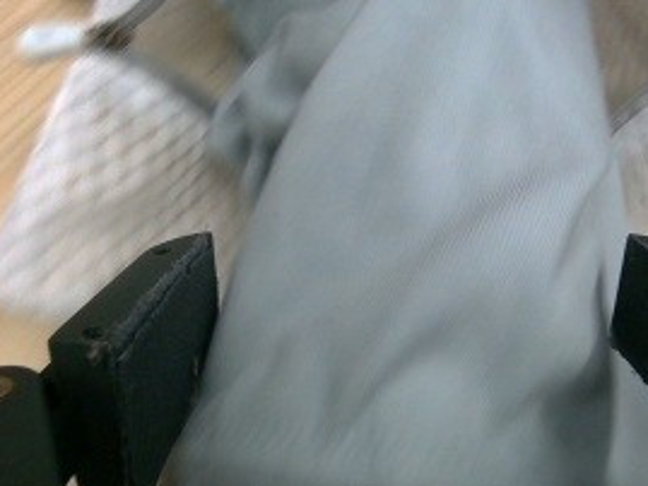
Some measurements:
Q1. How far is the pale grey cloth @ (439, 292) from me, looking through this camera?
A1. 7.5cm

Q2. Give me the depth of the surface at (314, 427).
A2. 7.4cm

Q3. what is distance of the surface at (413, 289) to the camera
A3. 7.5cm

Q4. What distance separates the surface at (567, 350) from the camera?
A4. 7.8cm

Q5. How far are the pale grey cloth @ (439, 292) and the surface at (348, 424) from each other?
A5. 2.3cm

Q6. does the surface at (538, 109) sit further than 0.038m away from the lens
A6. yes

